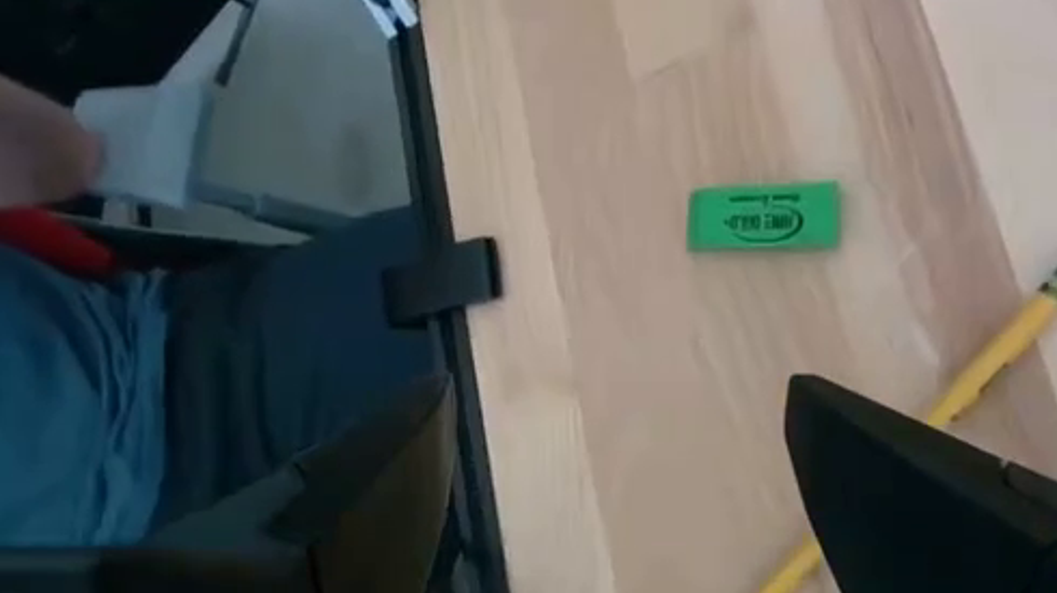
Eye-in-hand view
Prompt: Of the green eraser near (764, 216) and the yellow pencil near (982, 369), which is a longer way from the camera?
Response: the green eraser

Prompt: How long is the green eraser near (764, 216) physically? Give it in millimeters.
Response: 46 millimeters

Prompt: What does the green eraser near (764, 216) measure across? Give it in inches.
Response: 0.8 inches

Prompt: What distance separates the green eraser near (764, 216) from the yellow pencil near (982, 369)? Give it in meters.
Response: 0.073 meters

